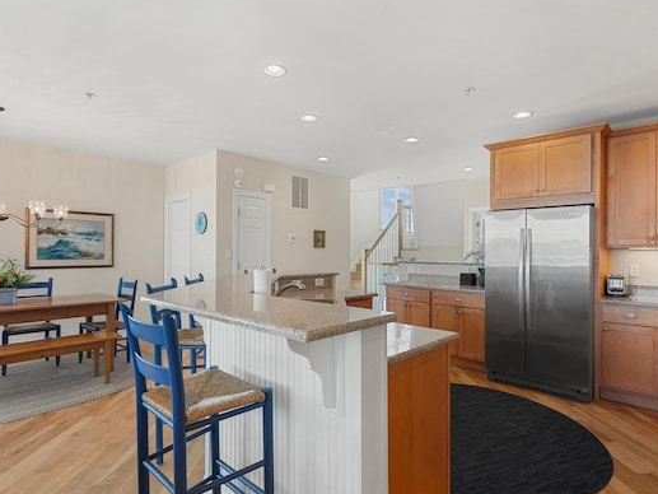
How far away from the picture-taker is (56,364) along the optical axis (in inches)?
179

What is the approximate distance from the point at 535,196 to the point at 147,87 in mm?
3559

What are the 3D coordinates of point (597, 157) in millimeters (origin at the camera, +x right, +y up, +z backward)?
(2387, 796, -3351)

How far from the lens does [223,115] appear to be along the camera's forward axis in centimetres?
377

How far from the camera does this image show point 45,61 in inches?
108

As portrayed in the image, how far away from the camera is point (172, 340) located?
1.28 metres

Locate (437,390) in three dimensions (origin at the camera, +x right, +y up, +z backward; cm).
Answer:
(50, -65, -175)

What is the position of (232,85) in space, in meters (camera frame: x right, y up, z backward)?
(-0.75, 1.26, -3.09)

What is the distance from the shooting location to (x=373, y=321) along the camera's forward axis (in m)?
1.21

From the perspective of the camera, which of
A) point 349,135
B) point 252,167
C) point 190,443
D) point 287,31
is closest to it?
point 287,31

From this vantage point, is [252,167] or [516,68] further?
[252,167]

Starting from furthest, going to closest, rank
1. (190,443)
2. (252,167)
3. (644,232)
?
(252,167) > (644,232) > (190,443)

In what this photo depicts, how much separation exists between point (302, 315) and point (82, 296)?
13.8ft

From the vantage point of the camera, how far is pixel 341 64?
267 cm

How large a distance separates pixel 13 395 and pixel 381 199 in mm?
7788

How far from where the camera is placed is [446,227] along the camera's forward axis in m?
8.28

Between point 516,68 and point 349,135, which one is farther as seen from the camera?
point 349,135

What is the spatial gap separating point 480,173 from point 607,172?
9.77 feet

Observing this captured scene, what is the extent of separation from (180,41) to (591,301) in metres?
3.77

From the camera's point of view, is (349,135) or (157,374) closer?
(157,374)

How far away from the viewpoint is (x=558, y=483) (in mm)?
2162

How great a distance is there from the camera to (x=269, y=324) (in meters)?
1.11

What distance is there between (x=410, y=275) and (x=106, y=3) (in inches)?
167
